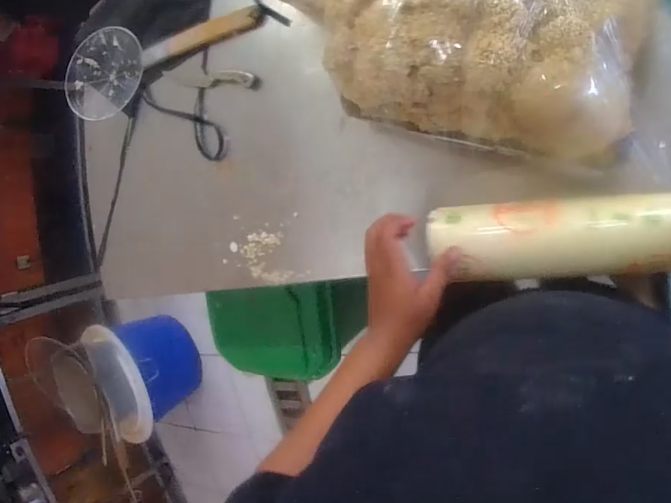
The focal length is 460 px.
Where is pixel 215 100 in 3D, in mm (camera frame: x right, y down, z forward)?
(-214, -244, 733)

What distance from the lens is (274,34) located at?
2.182ft

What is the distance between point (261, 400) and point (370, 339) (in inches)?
63.29

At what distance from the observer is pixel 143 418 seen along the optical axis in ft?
5.11

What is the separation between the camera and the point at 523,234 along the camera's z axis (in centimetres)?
46.0

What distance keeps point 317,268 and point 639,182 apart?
0.46 metres

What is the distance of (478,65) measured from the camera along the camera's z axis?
1.406ft

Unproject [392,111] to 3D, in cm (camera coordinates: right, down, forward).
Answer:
(6.4, -17.2, 54.9)

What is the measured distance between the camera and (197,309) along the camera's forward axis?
1.75 meters

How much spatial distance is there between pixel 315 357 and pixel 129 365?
95.7cm

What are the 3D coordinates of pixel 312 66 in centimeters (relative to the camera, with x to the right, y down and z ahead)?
(-4.7, -26.6, 63.8)

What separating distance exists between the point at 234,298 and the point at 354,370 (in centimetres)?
68.5

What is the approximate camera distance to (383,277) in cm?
48.9

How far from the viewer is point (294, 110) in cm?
65.7

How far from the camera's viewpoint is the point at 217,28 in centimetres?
70.9

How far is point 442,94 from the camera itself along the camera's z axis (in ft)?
1.61
